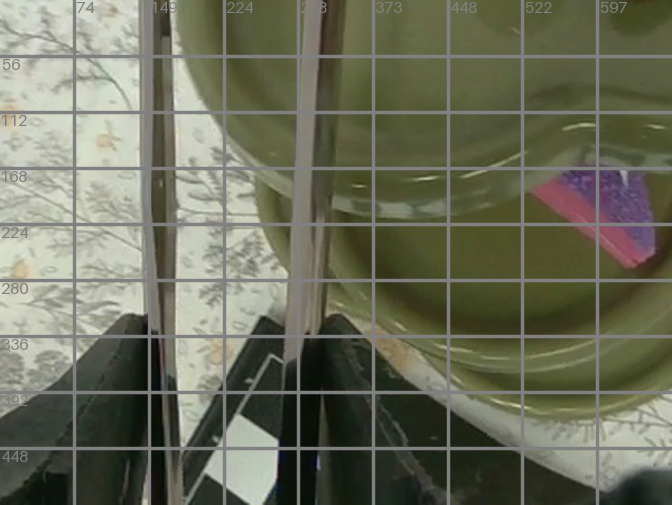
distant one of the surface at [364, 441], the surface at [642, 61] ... surface at [642, 61]
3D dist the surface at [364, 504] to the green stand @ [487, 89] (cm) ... 12.8
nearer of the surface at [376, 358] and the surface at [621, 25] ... surface at [376, 358]
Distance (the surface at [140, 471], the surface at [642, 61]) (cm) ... 13.9
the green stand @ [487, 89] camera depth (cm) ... 19.4
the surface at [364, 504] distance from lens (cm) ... 8.8
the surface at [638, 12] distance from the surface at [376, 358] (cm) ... 11.6
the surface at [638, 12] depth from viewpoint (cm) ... 19.0
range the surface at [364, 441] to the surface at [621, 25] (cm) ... 13.6
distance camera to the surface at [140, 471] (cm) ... 11.6
